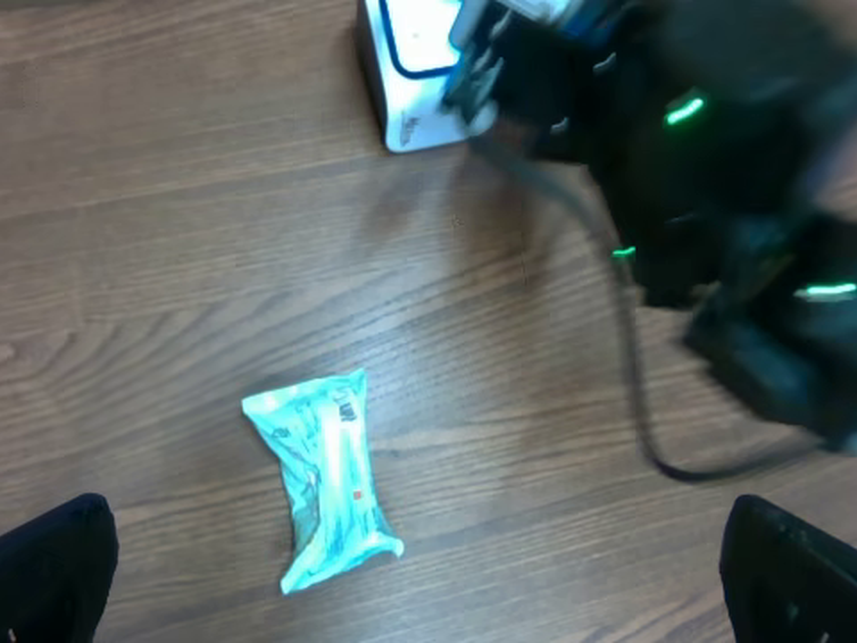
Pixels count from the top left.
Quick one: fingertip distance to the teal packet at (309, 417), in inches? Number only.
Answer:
11.5
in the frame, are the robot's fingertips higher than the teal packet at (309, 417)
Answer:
no
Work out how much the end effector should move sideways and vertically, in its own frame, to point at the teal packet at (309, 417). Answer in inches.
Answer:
2.6 to the left, then 5.9 down
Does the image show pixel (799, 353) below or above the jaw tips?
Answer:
above
